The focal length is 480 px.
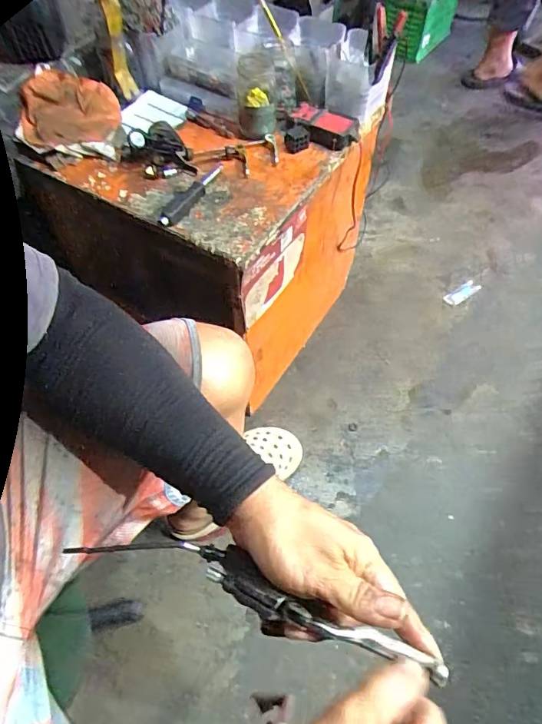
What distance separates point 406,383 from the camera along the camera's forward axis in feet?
3.516

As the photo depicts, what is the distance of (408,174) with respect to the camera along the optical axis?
1.483m

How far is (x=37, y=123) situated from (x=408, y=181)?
1095 millimetres

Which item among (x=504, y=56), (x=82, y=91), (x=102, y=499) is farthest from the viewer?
(x=504, y=56)

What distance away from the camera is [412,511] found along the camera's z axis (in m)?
0.927

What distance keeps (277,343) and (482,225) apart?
812 millimetres

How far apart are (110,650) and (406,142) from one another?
1582 millimetres

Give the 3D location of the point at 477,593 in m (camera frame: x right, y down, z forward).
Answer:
(0.368, 0.413, 0.849)

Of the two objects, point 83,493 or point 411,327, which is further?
point 411,327

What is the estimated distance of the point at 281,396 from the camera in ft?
3.458

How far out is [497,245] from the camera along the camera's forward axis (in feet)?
4.362

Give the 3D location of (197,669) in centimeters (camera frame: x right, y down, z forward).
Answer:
(-12.2, 51.3, 79.3)

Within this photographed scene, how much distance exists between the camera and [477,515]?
92.3 centimetres

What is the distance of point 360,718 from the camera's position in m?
0.276

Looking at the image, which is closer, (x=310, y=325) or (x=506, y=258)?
(x=310, y=325)

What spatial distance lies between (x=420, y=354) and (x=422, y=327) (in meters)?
0.082

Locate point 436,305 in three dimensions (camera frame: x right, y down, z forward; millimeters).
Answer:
(415, -142, 1193)

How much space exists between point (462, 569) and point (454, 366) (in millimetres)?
438

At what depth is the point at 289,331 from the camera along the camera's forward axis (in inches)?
37.96

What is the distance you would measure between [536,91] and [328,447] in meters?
1.423

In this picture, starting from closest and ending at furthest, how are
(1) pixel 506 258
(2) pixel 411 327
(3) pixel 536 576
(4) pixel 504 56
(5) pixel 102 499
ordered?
(5) pixel 102 499
(3) pixel 536 576
(2) pixel 411 327
(1) pixel 506 258
(4) pixel 504 56

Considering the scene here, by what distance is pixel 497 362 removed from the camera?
3.613 ft

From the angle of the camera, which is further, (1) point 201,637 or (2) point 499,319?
(2) point 499,319
